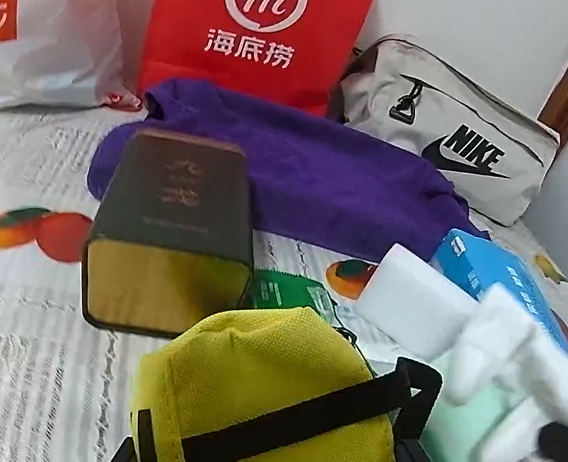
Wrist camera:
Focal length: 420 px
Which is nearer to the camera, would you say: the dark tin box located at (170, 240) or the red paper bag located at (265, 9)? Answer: dark tin box
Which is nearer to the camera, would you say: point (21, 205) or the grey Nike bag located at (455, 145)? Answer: point (21, 205)
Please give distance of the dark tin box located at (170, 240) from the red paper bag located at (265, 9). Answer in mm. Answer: 345
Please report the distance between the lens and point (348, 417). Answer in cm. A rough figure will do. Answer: 10
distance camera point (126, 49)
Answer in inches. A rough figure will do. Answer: 18
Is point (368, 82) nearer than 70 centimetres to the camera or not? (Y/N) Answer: Y.
